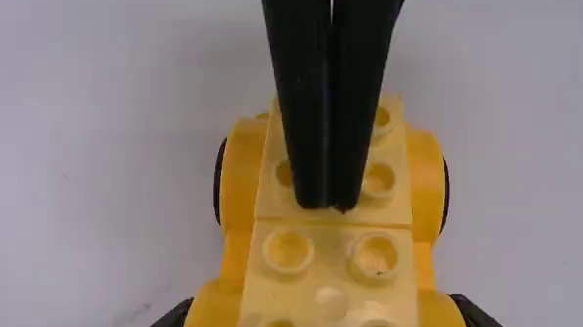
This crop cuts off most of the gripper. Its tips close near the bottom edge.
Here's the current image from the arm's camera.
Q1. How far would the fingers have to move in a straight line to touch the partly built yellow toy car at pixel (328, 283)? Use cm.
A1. 3.1 centimetres, roughly.

